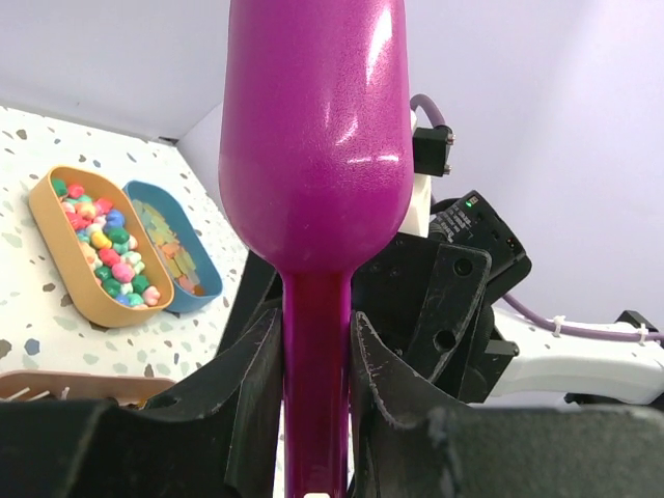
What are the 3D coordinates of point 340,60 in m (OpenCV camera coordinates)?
(0.001, -0.048, 0.100)

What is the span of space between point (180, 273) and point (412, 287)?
44.1 centimetres

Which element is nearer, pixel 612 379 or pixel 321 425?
pixel 321 425

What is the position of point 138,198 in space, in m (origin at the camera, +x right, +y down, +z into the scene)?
(-0.284, -0.076, 0.571)

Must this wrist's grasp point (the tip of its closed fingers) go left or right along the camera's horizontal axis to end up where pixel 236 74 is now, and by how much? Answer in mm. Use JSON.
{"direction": "left", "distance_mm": 19}

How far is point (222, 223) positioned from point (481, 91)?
53.4 centimetres

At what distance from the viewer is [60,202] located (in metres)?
0.438

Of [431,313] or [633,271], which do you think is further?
[633,271]

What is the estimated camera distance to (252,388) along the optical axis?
0.275 feet

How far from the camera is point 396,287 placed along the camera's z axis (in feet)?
0.631

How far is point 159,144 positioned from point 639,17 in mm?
845

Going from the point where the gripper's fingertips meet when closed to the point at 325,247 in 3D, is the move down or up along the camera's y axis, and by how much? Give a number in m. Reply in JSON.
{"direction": "up", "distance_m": 0.026}

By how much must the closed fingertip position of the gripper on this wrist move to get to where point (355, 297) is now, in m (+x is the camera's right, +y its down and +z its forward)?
(0.016, -0.002, 0.050)

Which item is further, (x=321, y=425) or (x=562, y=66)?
(x=562, y=66)

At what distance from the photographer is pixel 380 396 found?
0.239 feet

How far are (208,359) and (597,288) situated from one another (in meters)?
0.642

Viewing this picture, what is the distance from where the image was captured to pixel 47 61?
0.507 meters

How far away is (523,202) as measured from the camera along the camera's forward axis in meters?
0.708

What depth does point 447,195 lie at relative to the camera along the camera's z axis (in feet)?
2.413

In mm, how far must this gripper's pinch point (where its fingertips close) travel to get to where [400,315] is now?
58

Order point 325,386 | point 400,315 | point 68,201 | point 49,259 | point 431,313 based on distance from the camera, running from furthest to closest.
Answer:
point 68,201
point 49,259
point 400,315
point 431,313
point 325,386

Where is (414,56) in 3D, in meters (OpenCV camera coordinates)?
(0.137, -0.354, 0.727)

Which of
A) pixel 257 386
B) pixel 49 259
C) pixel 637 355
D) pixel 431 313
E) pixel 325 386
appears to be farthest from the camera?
pixel 49 259

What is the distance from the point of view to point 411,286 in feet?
0.624

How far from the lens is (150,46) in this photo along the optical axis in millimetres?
591

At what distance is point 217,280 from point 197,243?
0.065 m

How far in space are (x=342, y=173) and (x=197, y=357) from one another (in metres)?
0.464
